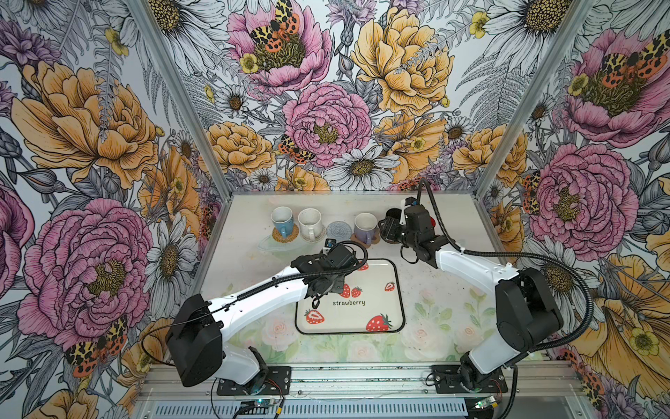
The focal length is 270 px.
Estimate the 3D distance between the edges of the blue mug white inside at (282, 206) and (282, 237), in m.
0.125
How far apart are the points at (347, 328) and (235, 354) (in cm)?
38.5
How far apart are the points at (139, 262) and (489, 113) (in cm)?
126.2
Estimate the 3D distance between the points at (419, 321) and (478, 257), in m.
0.384
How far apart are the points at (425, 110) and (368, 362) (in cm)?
88.7
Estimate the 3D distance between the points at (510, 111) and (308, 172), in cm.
83.6
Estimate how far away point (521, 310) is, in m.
0.460
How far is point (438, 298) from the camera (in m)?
0.938
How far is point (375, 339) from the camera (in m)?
0.829
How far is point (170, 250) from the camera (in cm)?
87.2
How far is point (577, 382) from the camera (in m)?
0.756
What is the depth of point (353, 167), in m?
1.185
